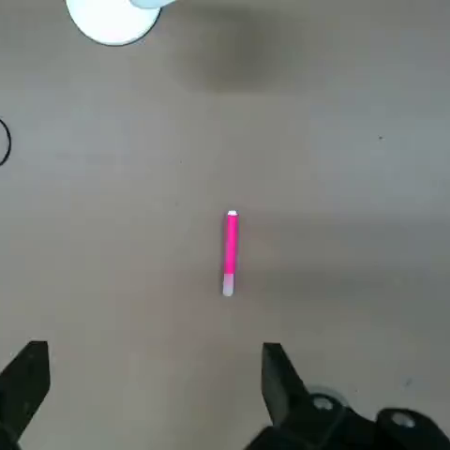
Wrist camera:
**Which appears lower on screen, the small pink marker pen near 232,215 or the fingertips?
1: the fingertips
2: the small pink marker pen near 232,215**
1: the fingertips

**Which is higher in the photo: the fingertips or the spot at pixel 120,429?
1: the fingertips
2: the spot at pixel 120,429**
1: the fingertips

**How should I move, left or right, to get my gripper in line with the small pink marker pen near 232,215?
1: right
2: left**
1: right

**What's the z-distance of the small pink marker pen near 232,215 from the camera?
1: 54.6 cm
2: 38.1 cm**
1: 54.6 cm

